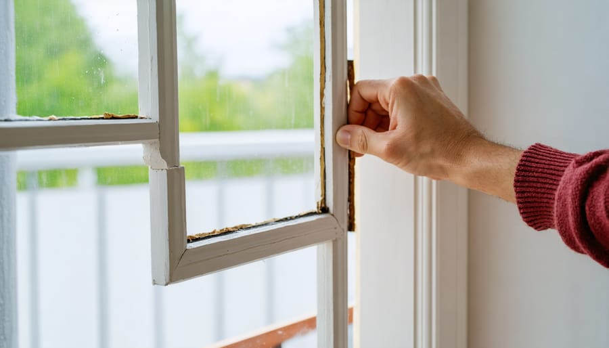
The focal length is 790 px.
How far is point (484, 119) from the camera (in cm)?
115.5
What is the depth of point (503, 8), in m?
1.122
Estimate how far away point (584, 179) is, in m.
0.842
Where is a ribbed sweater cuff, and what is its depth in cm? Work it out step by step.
Pixel: (539, 183)
Endpoints: (532, 227), (546, 145)
Span in the image = √((546 − 532)² + (227 − 145)²) = 83 px
Physical span ≈ 9.5 cm
Depth = focal length × physical span / span in the image = 790 × 9.5 / 83 = 90.4 cm
